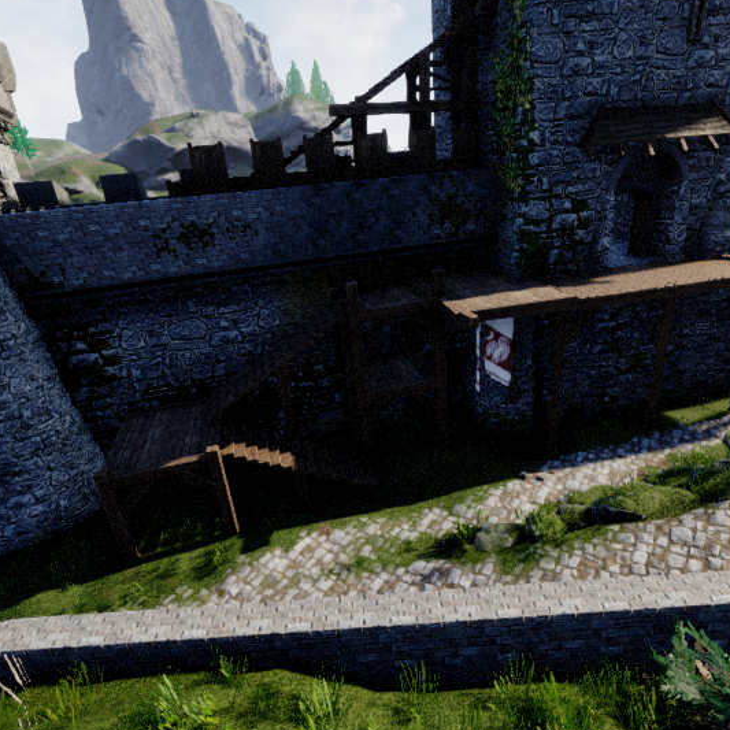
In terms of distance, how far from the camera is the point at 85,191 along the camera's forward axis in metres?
65.4

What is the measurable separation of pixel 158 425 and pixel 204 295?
4.92 metres

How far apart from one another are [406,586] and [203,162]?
48.7 ft

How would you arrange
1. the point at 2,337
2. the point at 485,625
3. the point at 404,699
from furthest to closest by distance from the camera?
the point at 2,337 → the point at 485,625 → the point at 404,699

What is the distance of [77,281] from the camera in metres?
14.6

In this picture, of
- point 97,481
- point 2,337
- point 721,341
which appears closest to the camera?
point 97,481

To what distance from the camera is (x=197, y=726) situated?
5.47 metres

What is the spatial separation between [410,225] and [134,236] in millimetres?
9797

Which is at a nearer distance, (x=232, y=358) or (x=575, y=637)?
(x=575, y=637)

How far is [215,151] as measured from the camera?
591 inches

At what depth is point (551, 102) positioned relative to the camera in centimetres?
1419

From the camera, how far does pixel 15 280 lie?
14132mm

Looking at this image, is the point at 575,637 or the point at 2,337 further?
the point at 2,337

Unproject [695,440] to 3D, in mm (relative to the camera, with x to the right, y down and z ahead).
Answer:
(12194, 2738, 16263)

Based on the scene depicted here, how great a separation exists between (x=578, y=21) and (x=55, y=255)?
18.4m

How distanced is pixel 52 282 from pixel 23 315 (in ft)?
4.43

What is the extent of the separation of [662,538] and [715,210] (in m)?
13.7

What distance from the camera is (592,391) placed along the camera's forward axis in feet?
58.8

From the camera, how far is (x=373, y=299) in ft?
51.9

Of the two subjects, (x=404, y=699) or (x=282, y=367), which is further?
(x=282, y=367)

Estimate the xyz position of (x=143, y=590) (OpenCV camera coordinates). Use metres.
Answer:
(-6.27, 6.34, 12.80)

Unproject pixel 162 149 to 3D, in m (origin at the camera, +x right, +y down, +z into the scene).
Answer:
(-35.61, -37.93, 75.34)

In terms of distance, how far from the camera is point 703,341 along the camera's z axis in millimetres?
18234
